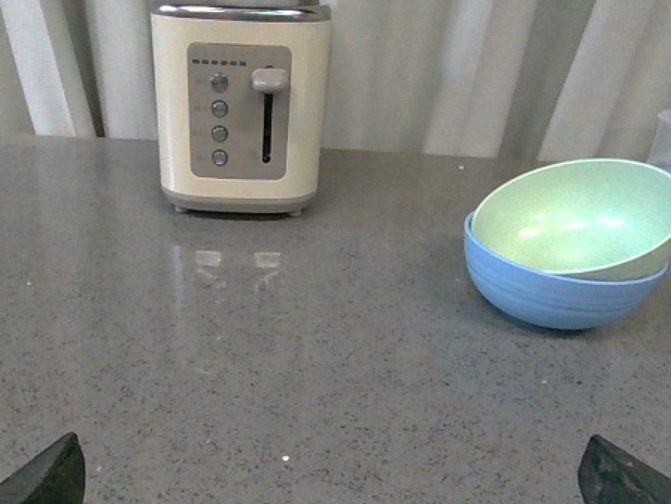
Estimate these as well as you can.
How far in front of the tool tip does the green bowl at (597, 218) sit along the gripper's pointing direction, ignoring sideways offset? Give it in centimetres. Tell me briefly.
35.9 centimeters in the pointing direction.
the blue bowl at (550, 300) less than 60 centimeters from the end effector fingertips
Yes or no?
yes
The green bowl at (597, 218): left or right of the hand? Tell me briefly.
Easy: right.
